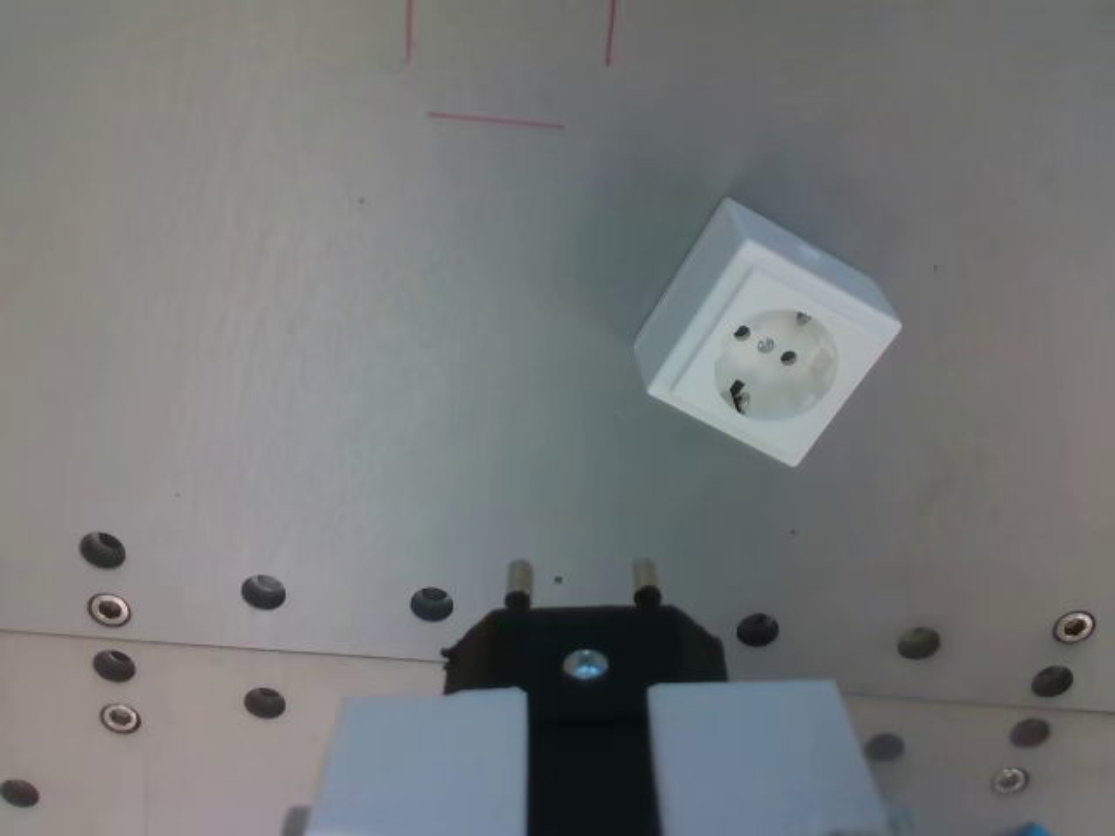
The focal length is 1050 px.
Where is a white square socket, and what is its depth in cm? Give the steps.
Pixel: (763, 331)
Endpoints: (673, 281), (850, 393)
Apparent span = sqrt((850 - 673)**2 + (393 - 281)**2) = 209 px
True span ~ 7.4 cm
Depth = focal length * true span / apparent span = 1050 * 7.4 / 209 = 37.2 cm
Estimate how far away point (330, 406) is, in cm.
41.0
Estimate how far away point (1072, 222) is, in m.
0.379
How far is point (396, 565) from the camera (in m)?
0.442
